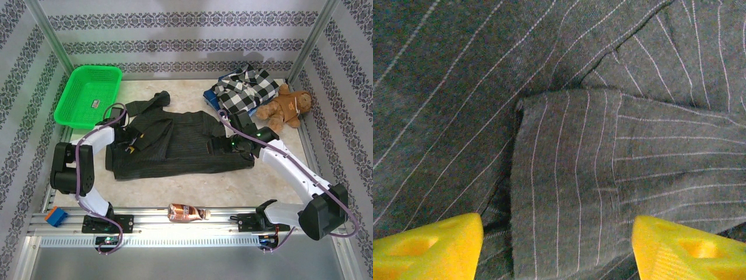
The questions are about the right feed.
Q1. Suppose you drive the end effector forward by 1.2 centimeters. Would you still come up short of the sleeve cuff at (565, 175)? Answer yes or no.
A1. Yes.

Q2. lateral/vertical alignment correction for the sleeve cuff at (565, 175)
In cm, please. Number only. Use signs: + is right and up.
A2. 0.4, 0.7

